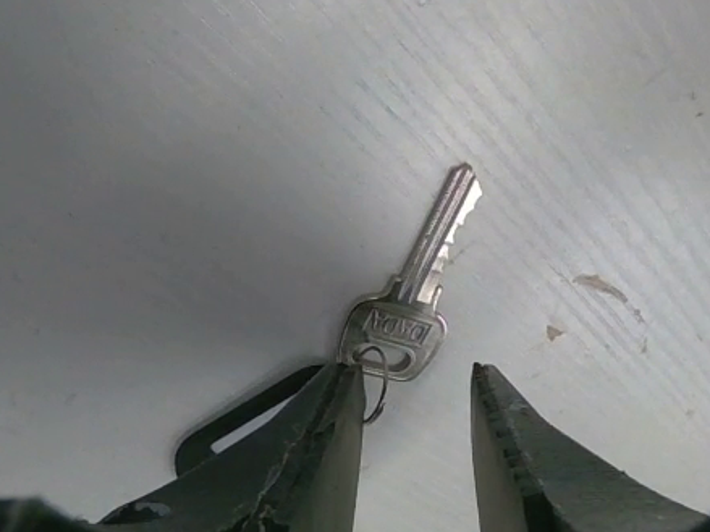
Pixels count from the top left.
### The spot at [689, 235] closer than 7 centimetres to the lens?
No

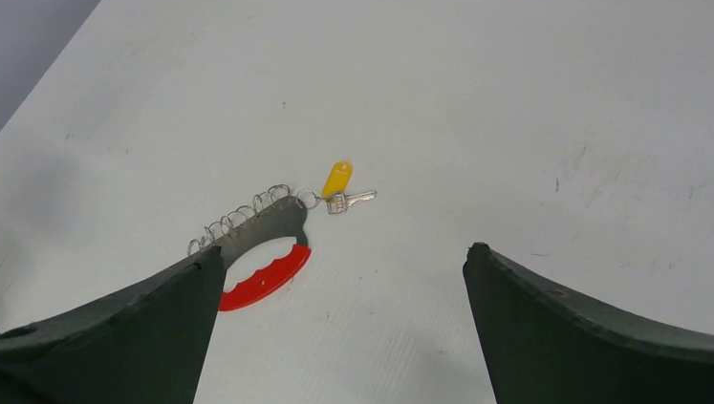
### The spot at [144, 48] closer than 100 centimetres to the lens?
Yes

